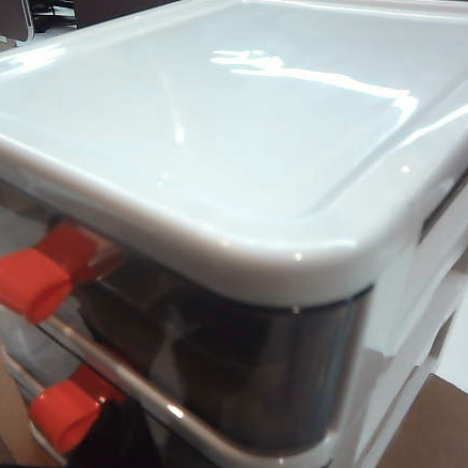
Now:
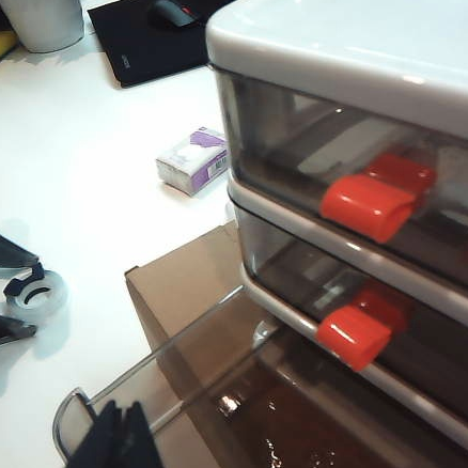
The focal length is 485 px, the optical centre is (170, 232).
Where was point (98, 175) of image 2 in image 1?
out of view
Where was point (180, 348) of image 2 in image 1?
out of view
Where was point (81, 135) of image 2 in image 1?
out of view
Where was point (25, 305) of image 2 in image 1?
out of view
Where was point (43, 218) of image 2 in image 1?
out of view
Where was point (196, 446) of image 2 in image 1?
out of view
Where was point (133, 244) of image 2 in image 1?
out of view
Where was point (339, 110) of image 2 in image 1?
moved
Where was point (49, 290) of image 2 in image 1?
out of view
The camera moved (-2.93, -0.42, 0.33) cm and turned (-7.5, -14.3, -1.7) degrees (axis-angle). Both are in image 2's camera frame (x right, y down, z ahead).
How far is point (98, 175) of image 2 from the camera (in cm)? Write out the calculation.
Match in image 1: out of view, so can't triangulate
Estimated depth ~ 54.9 cm
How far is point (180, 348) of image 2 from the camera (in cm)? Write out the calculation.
Match in image 1: out of view, so can't triangulate
Estimated depth ~ 24.8 cm
